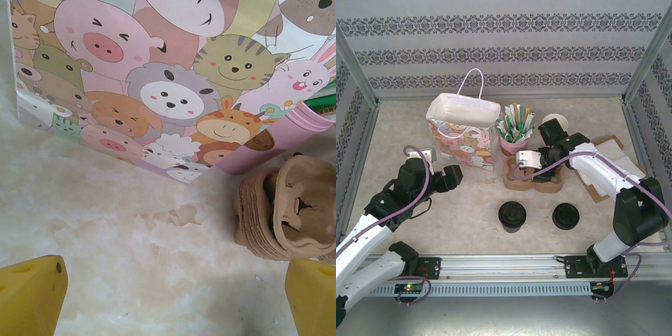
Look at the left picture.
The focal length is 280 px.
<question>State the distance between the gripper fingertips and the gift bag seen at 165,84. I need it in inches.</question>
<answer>5.6 in</answer>
